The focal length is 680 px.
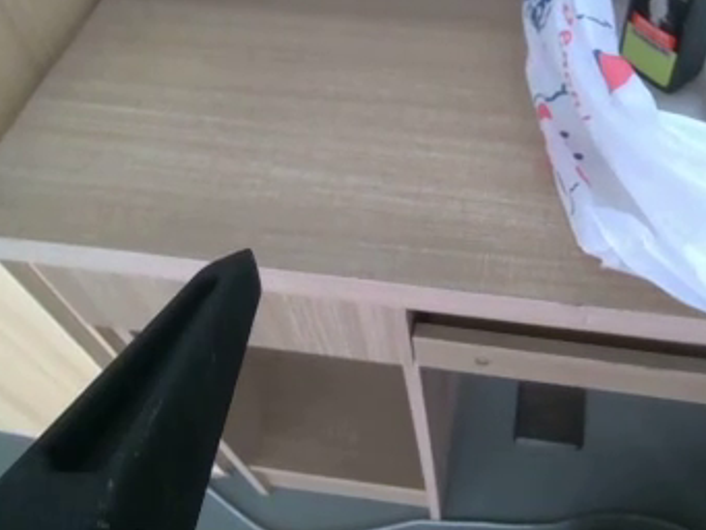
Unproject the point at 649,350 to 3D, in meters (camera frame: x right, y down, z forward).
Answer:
(0.222, 0.064, 0.486)

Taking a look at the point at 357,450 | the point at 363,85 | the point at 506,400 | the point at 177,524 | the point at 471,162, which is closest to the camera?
the point at 177,524

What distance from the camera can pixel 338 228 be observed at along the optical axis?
0.466 m

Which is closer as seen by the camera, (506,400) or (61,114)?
(61,114)

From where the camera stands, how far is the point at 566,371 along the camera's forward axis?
0.517m

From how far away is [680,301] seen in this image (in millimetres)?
398

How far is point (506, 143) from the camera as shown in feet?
1.625

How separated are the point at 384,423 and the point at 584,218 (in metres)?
0.640

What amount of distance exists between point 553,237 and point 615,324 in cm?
7.1

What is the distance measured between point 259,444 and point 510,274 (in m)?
0.662

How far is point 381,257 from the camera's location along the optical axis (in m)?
0.447

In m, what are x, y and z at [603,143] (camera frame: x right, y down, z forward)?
(0.146, -0.071, 0.386)

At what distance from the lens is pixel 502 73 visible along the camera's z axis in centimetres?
54.2

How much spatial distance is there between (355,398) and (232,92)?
1.858 ft

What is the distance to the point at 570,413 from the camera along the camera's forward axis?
42.40 inches

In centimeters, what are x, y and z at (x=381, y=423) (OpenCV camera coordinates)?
(4.4, 22.9, 98.5)

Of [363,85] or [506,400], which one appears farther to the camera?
[506,400]

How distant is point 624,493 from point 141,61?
0.890 m

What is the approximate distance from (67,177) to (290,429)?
57.4cm

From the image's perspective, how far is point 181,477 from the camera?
100mm

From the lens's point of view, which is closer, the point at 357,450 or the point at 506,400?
the point at 357,450

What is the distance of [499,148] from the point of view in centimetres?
49.4

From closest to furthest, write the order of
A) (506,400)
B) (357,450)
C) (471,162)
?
(471,162) → (357,450) → (506,400)
